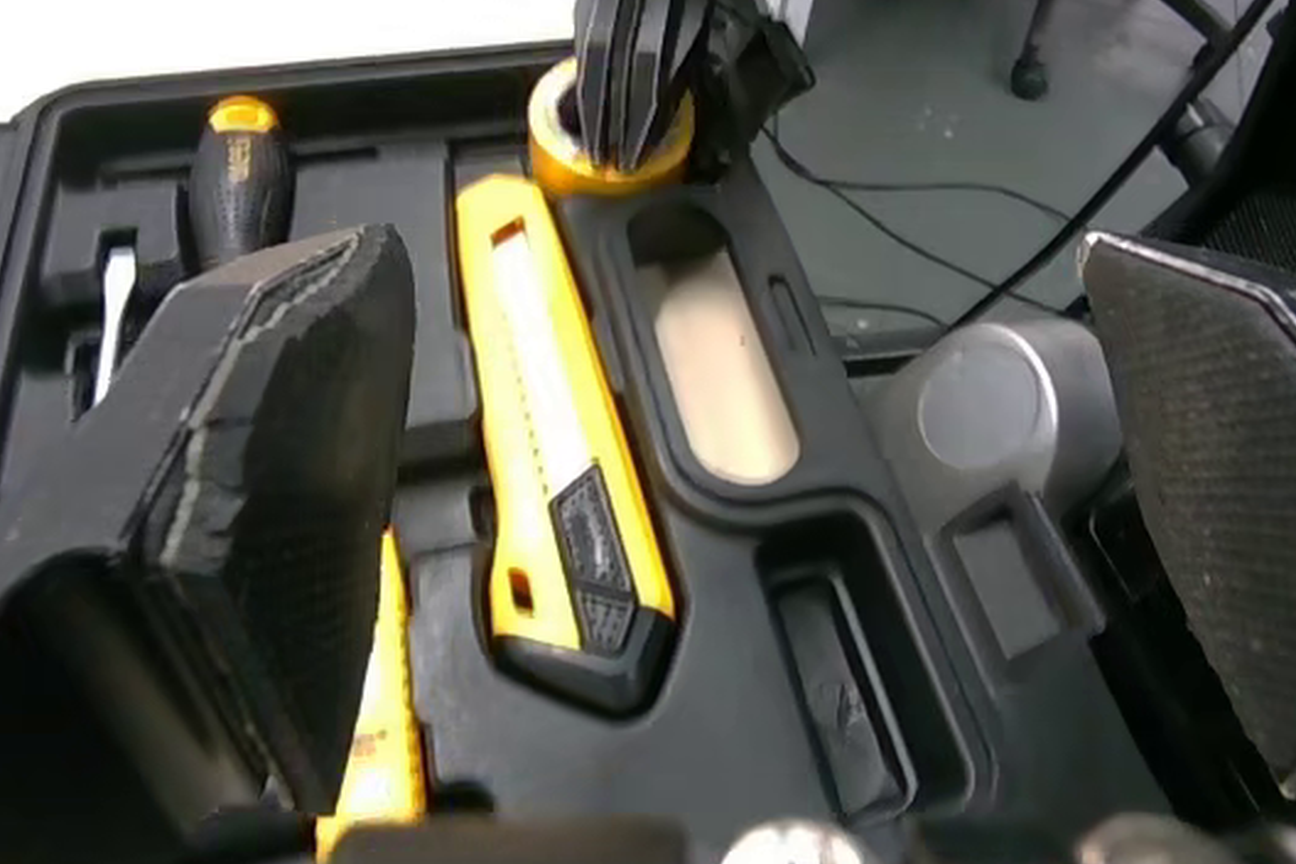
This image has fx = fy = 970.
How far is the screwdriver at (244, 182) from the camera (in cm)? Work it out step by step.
Physical span ≈ 2.4 cm
Opposite edges: (190, 182), (290, 182)
Span in pixels = 290 - 190 = 100 px
Depth = focal length * physical span / span in pixels = 970 * 2.4 / 100 = 23.3 cm
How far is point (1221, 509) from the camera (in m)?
0.08
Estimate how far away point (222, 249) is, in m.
0.23
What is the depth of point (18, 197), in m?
0.23
